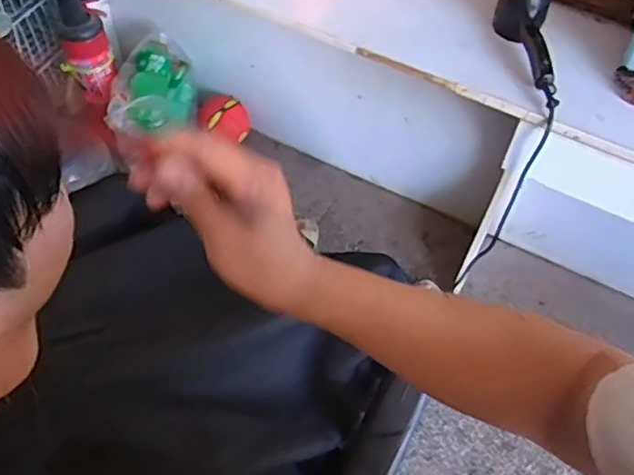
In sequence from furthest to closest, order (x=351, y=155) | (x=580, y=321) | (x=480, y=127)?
(x=351, y=155) > (x=580, y=321) > (x=480, y=127)

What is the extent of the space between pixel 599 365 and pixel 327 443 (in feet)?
1.371

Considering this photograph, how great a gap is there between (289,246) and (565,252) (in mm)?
1423

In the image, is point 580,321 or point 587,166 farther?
point 580,321

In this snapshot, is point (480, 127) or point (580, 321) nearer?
point (480, 127)

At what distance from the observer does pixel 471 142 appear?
4.762 feet

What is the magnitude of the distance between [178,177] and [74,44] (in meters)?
1.535

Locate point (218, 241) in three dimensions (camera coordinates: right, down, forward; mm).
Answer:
(-55, 1, 338)

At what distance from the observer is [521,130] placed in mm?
1000

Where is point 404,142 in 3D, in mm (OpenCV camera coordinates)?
(238, -261, 1605)

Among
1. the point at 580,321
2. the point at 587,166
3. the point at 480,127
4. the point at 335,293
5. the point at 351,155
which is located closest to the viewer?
the point at 335,293

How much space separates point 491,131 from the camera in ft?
4.537

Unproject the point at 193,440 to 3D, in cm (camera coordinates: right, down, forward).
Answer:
(-9.9, 16.2, 49.5)

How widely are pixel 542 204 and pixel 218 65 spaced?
1035mm

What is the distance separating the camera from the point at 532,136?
99.5 centimetres

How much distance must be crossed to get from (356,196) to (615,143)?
3.113 ft

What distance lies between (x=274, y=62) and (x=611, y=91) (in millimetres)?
960

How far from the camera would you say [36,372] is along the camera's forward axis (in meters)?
0.439

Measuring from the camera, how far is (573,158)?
0.979 meters

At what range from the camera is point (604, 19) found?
1071mm

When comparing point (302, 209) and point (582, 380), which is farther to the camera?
point (302, 209)

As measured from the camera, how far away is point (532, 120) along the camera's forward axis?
965 millimetres

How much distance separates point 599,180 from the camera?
3.250ft
